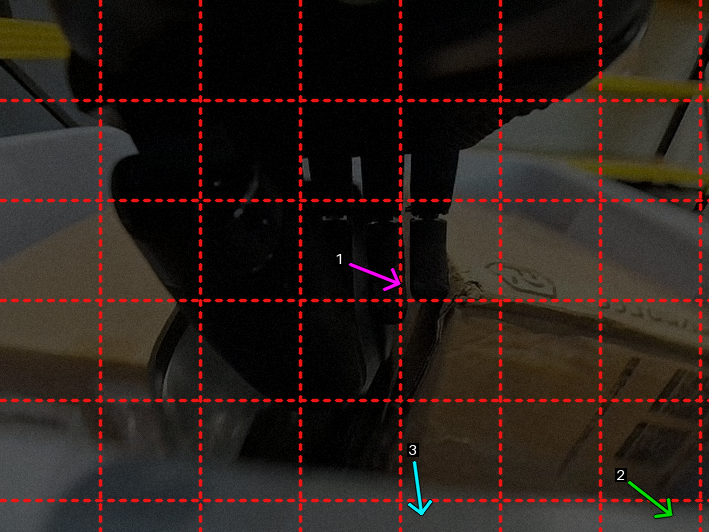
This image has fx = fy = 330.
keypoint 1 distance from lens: 11.2 cm.
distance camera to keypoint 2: 7.4 cm.
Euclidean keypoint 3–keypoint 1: 6.3 cm.
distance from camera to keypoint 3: 7.6 cm.
